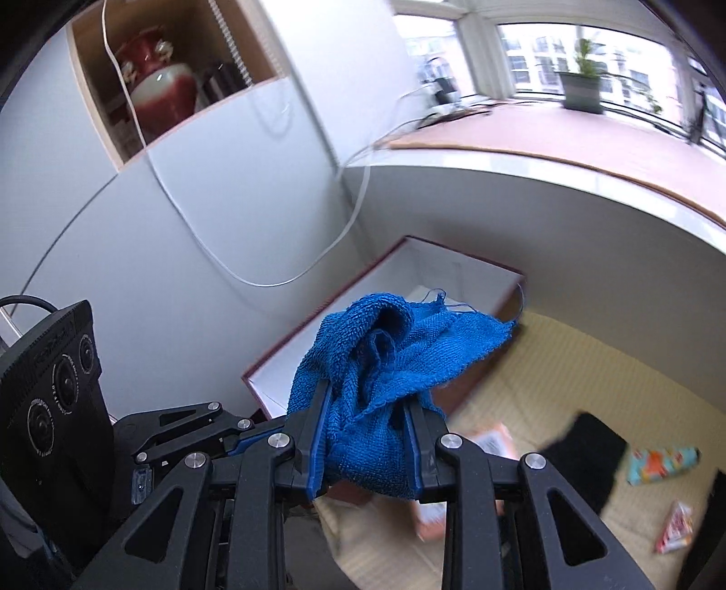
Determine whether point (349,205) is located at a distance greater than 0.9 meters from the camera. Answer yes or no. no
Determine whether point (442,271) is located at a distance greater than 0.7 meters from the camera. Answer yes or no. no
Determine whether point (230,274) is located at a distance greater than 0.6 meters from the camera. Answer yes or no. no
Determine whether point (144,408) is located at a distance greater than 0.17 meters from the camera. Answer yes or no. yes
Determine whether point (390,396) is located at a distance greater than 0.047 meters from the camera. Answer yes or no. yes
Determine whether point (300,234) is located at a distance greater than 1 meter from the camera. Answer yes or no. no
